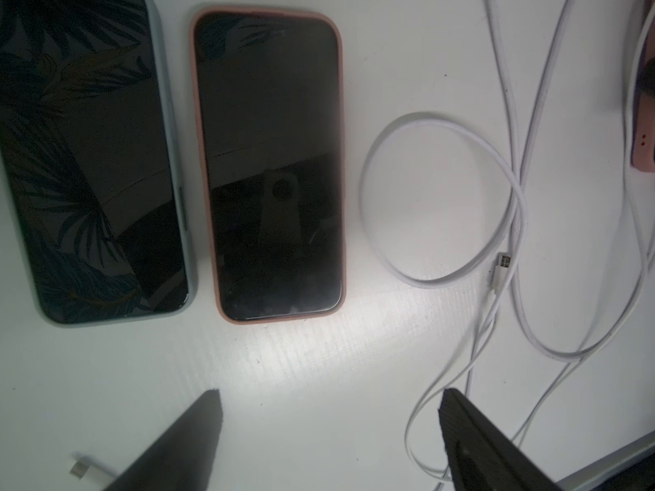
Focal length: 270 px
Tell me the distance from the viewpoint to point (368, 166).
16.3 centimeters

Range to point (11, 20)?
11.5 centimeters

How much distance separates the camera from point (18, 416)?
15.1 centimeters

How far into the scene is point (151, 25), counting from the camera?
12.5 centimeters

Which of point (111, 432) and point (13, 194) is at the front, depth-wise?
point (13, 194)

